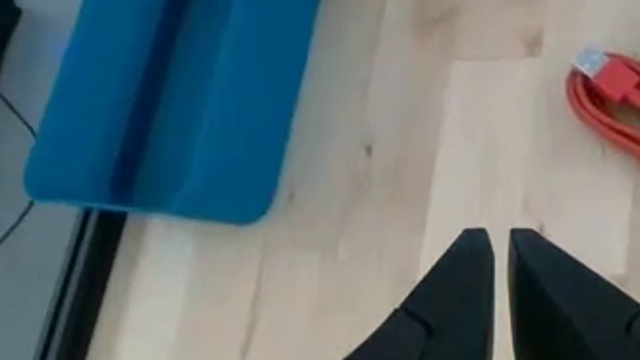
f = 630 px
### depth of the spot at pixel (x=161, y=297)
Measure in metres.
0.385 metres.

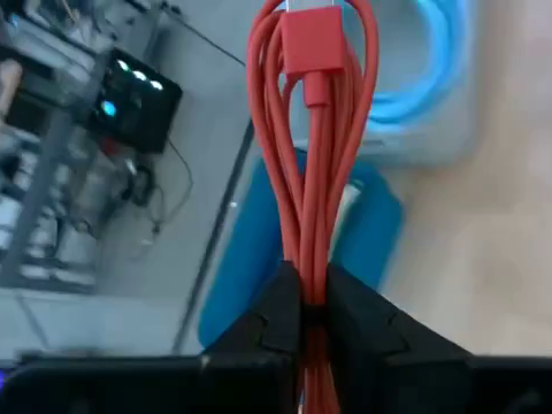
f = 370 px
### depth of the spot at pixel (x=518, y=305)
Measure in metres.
0.238 metres.

